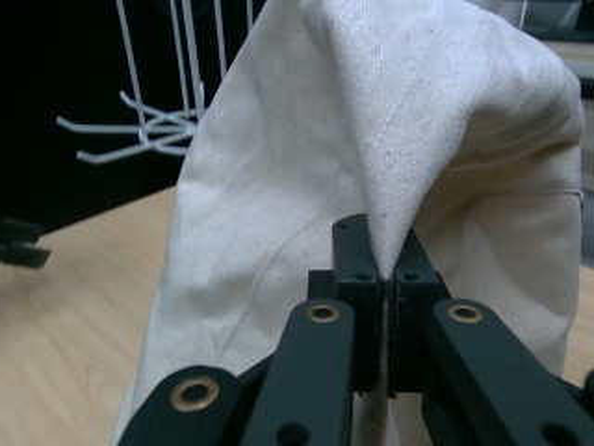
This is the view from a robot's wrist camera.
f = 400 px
please estimate depth for the spot at pixel 90,60
Give it in centimeters. 103.0 cm
Which would the camera see as farther away: the spot at pixel 2,355 or the spot at pixel 309,314? the spot at pixel 2,355
Give me the range from the camera to the spot at pixel 357,292. Give it in centimeters. 8.1 cm
Work out how far the spot at pixel 429,104 is from the camera's viewpoint. Give it in centimeters. 9.2 cm
